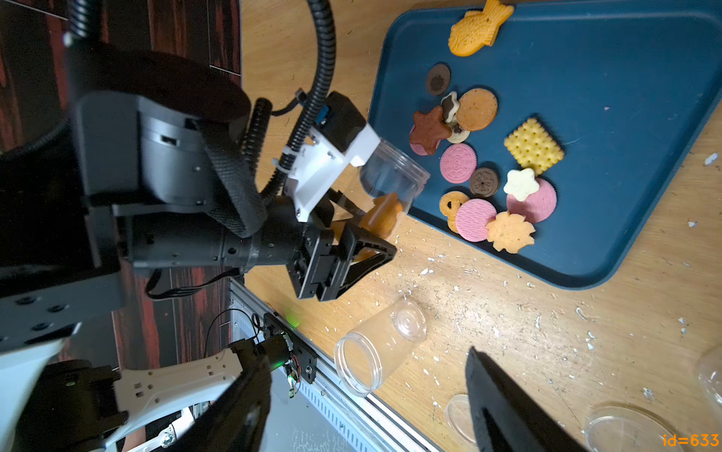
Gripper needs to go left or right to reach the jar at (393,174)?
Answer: right
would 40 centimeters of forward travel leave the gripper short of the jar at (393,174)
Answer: Nope.
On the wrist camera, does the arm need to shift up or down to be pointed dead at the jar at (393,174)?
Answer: up
